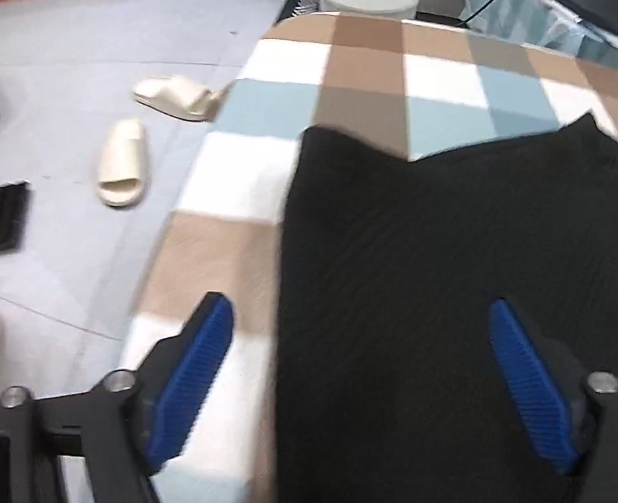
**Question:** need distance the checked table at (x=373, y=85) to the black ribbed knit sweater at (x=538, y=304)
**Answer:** 19.7 cm

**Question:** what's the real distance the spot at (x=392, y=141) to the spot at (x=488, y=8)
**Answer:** 111.5 cm

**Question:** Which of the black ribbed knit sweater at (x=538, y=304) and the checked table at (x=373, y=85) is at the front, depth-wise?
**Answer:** the black ribbed knit sweater

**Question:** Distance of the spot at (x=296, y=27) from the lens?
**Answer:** 34.1 cm

